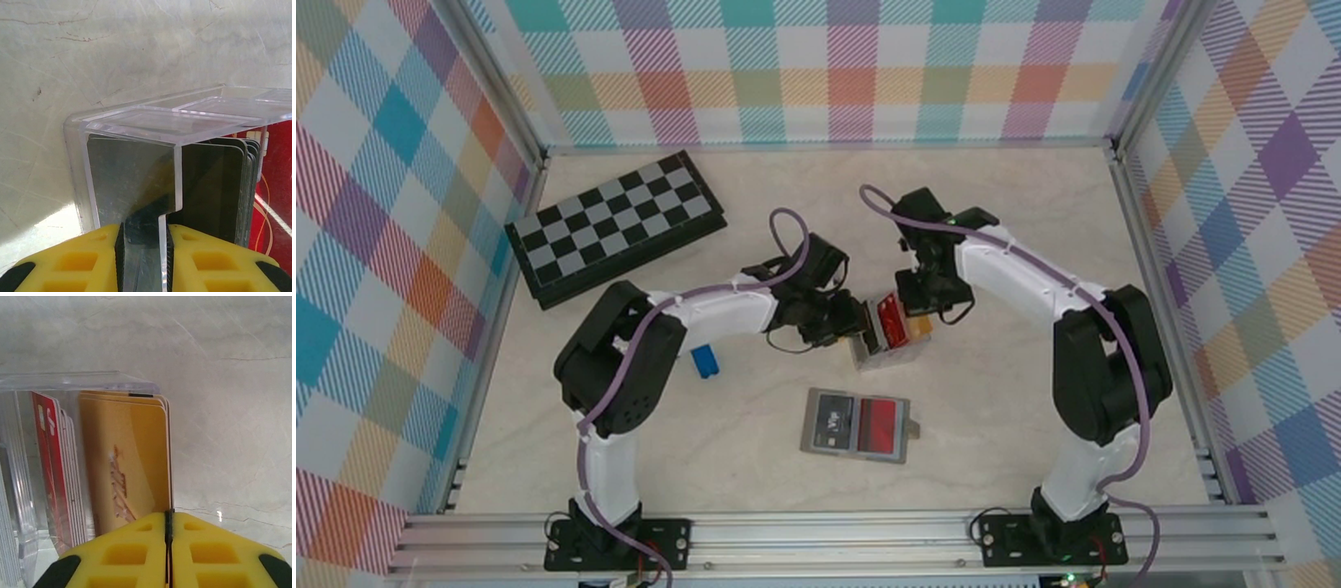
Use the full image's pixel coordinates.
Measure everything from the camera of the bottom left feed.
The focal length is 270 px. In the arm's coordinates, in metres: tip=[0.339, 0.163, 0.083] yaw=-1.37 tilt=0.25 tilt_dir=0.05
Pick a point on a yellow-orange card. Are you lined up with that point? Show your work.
Yellow-orange card: at (127, 460)
Going straight down, the gripper lands at: (167, 515)
Offset right in the picture ≈ -0.016 m
Offset up in the picture ≈ 0.018 m
Picture right, in the arm's axes = (cos(yaw), sin(yaw)) = (cos(-1.37), sin(-1.37)) = (0.199, -0.980)
Picture up, in the arm's axes = (-sin(yaw), cos(yaw)) = (0.980, 0.199)
Move = offset right · picture right + offset up · picture up = -0.016 · (0.199, -0.980) + 0.018 · (0.980, 0.199) = (0.014, 0.019) m
Target = tip + move = (0.339, 0.163) + (0.014, 0.019) = (0.353, 0.182) m
Distance to move = √(0.014² + 0.019²) = 0.024 m
Lined up (within 0.02 m)? 0.024 ≥ 0.02, so no
